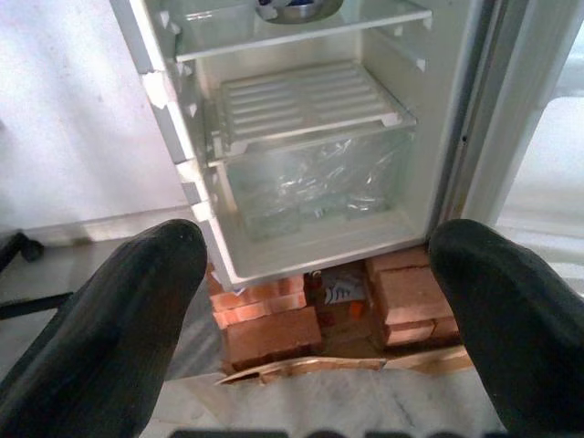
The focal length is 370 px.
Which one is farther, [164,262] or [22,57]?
[22,57]

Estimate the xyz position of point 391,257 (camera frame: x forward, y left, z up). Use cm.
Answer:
(76.0, -19.2, -8.2)

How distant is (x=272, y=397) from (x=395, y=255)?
15.29 inches

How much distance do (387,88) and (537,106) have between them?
1.096 ft

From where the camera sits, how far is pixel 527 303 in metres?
0.065

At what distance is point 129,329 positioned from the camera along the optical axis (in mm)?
62

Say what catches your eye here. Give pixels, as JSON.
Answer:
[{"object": "clear drawer", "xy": [306, 187]}]

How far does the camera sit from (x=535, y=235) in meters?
0.533

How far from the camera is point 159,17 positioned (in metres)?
0.435

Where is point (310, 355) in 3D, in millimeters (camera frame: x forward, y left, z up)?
(799, -30, -296)

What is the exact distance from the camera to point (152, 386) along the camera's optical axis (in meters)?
0.074

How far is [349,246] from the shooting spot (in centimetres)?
73.4

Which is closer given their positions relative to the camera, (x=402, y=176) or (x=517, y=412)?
(x=517, y=412)

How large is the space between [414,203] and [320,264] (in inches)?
8.49

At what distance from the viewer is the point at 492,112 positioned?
48.0 centimetres

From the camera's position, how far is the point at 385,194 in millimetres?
757

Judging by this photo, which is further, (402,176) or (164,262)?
(402,176)

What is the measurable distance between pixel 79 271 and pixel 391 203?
0.871 metres
